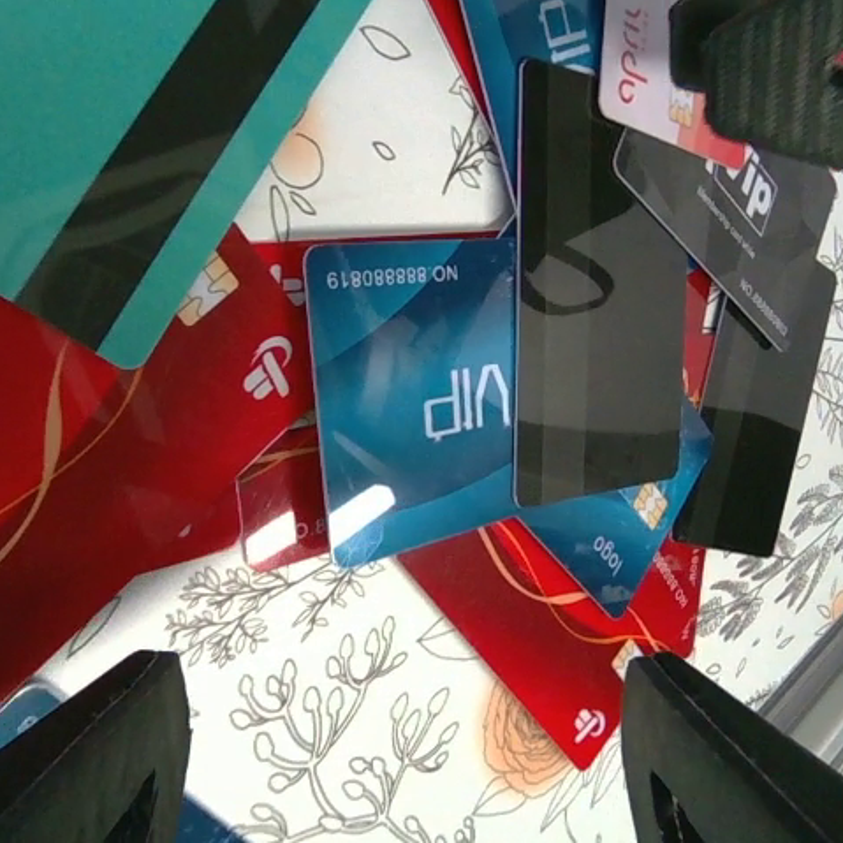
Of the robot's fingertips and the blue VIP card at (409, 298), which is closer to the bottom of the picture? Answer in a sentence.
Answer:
The robot's fingertips are closer to the bottom edge than the blue VIP card at (409, 298).
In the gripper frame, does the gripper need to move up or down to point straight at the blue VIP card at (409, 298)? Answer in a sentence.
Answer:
In the end effector's frame, pointing straight at the blue VIP card at (409, 298) requires the gripper to move up.
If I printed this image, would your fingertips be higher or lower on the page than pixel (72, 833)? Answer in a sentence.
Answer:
The fingertips are higher in the image.
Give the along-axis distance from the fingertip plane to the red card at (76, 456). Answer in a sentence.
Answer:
To be level with the red card at (76, 456), the gripper must still advance 2.4 cm.
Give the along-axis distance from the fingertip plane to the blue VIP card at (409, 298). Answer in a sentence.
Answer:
To be level with the blue VIP card at (409, 298), the gripper must still advance 5.8 cm.
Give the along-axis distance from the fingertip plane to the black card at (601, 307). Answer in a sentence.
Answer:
To be level with the black card at (601, 307), the gripper must still advance 8.5 cm.
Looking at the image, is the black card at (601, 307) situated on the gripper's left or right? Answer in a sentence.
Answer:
With respect to the fingers, the black card at (601, 307) is located on the right.
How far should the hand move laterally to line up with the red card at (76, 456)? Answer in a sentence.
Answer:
With respect to the gripper tips, the lateral displacement of the red card at (76, 456) is 4.7 cm to the left.
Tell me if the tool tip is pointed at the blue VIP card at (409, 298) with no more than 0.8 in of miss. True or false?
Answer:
false
